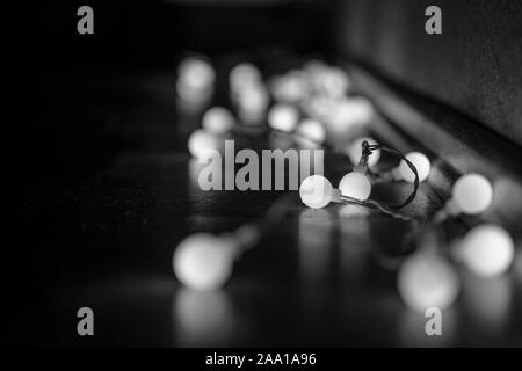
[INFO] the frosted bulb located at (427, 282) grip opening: 18 mm.
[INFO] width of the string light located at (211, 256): 17 mm.
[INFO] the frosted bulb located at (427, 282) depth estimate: 315 mm.
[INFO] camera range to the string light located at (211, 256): 328 mm.
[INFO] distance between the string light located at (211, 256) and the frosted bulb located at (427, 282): 65 mm.
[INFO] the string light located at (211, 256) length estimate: 29 mm.
